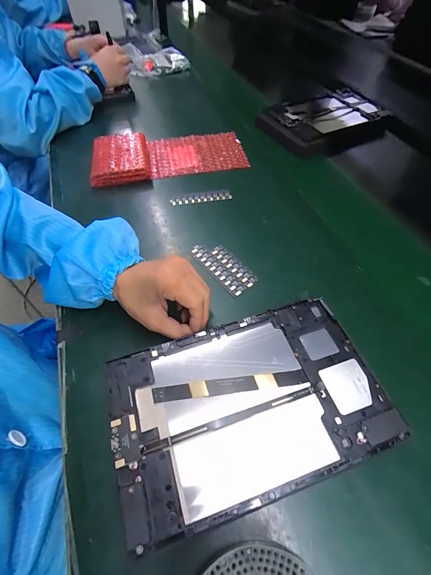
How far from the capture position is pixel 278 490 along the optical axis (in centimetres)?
22.0

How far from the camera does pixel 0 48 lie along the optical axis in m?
0.49

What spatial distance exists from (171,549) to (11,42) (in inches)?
32.19

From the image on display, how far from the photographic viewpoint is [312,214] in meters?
0.44

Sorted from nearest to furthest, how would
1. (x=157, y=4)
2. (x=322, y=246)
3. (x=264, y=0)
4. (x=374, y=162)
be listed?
(x=322, y=246) < (x=374, y=162) < (x=157, y=4) < (x=264, y=0)

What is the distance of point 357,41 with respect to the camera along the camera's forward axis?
1.09 meters

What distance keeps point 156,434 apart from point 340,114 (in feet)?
2.25

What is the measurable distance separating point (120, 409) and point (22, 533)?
0.589ft

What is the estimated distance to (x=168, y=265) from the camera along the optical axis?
0.27 metres

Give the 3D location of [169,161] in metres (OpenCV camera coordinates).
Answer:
(-0.082, -0.227, 0.504)

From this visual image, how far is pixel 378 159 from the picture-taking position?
648 millimetres

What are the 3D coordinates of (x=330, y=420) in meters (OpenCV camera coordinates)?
(0.100, 0.116, 0.245)

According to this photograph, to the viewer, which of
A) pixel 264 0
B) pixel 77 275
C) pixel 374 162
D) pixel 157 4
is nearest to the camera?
pixel 77 275

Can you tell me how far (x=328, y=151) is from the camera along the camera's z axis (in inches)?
21.87

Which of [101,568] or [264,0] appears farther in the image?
[264,0]

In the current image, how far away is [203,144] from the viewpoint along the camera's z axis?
0.54 metres

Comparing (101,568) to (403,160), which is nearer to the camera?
(101,568)

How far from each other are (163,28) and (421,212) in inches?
36.17

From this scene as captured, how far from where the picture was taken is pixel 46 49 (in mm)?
695

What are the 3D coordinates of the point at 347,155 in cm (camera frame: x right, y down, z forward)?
(27.7, -27.7, 59.0)

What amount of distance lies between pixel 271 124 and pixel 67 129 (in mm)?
441

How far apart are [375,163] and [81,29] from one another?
96.9cm

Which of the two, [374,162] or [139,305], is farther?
[374,162]
